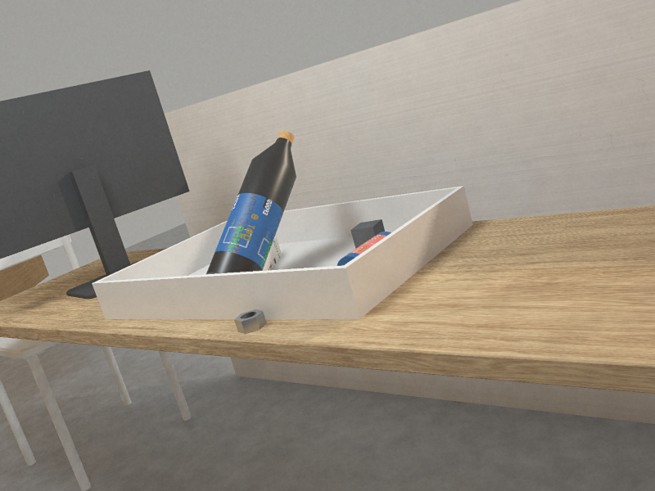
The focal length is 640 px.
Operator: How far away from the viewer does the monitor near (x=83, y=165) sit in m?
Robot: 1.50
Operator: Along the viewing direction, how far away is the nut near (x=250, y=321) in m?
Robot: 0.93
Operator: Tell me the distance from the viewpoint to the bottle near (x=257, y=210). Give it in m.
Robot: 1.09
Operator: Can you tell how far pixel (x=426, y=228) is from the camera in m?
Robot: 1.03
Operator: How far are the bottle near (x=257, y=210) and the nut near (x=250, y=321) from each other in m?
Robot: 0.24
